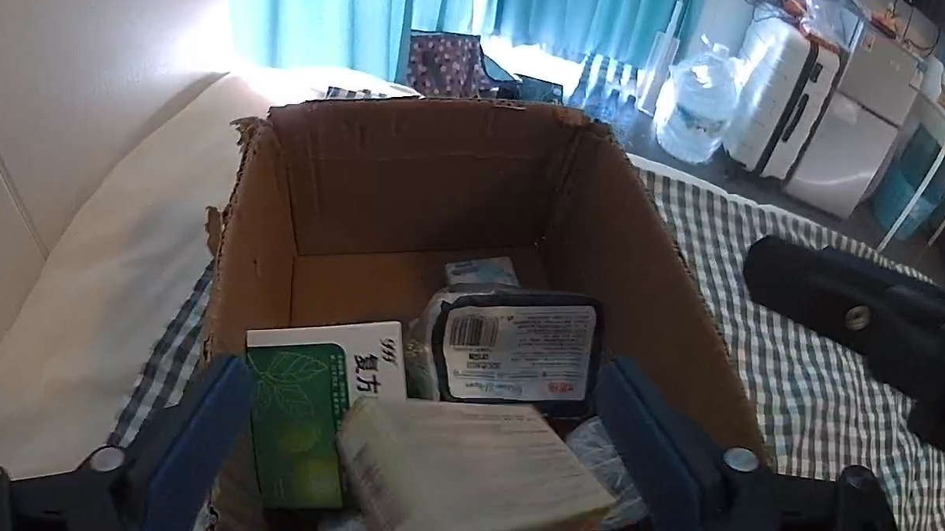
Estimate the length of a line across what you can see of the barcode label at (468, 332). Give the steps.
Physical size ≈ 2.9 cm
Endpoints: (449, 332), (497, 332)
Apparent size = 497 - 449 = 48 px
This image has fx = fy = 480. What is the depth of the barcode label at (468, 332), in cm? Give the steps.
Depth = focal length * physical size / apparent size = 480 * 2.9 / 48 = 29.0 cm
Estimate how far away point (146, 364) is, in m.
0.301
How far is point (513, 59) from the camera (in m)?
1.895
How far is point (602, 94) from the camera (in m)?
1.498
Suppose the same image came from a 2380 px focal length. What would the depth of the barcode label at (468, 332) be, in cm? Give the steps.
Depth = focal length * physical size / apparent size = 2380 * 2.9 / 48 = 143.8 cm
